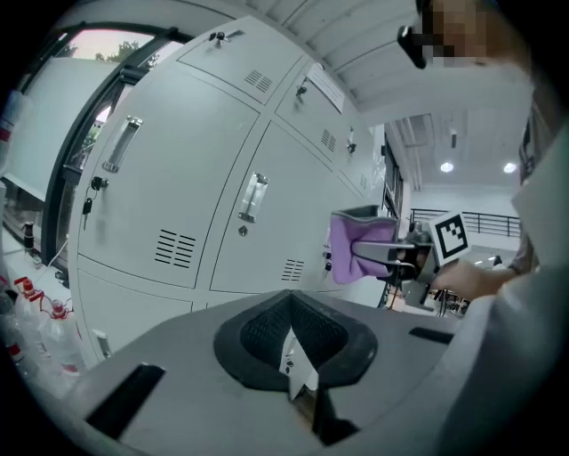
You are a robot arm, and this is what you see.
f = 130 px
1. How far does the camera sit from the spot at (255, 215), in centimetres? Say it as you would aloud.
Twenty-nine centimetres
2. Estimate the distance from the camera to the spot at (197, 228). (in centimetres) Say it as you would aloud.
Twenty-three centimetres
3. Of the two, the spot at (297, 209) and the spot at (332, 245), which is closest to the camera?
The spot at (332, 245)
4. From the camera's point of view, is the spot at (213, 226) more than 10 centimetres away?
Yes
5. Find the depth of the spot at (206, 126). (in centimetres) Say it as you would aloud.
Twenty-one centimetres
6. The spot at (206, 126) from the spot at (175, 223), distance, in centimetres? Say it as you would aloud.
Twenty centimetres
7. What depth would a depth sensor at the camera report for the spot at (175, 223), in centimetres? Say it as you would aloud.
Twenty centimetres
